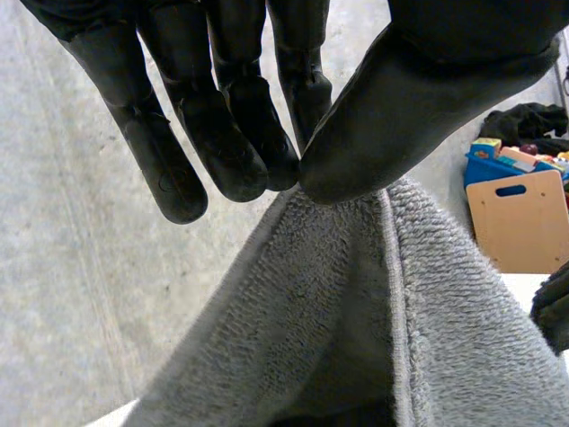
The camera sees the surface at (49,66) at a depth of 55 cm.
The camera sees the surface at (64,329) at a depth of 52 cm.
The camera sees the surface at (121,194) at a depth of 59 cm.
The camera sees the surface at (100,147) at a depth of 58 cm.
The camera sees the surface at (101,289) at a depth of 55 cm.
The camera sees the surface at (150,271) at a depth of 60 cm.
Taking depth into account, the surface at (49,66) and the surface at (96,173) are 18 cm apart.
